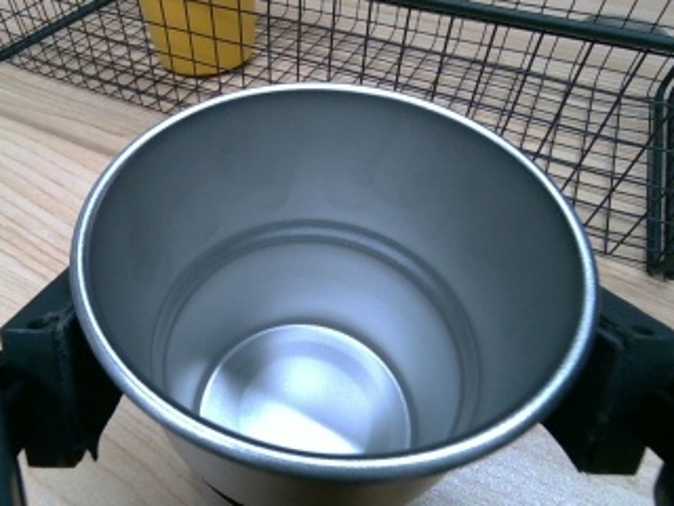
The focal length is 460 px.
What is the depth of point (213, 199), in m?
0.094
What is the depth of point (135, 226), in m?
0.081
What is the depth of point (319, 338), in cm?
12.1
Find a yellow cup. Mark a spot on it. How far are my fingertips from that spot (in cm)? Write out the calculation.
Where the fingertips would meet: pixel (309, 279), depth ~ 11.2 cm
Yellow cup: pixel (201, 28), depth ~ 24.0 cm
Ahead = object depth - fingertip depth = 24.0 - 11.2 = 12.8 cm
Right of the fingertips ~ -4.7 cm
Down from the fingertips ~ -12.4 cm
Distance = sqrt(ahead**2 + right**2 + down**2) = sqrt(12.8**2 + (-4.7)**2 + (-12.4)**2) = 18.4 cm
